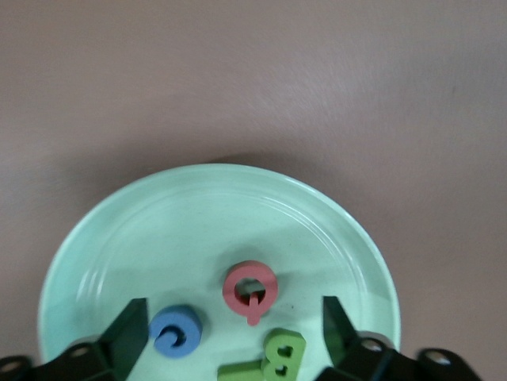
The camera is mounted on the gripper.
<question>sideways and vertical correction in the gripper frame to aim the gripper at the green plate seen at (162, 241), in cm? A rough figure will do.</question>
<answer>left: 4 cm; up: 3 cm</answer>
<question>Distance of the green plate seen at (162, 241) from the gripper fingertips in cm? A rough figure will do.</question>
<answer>6 cm</answer>
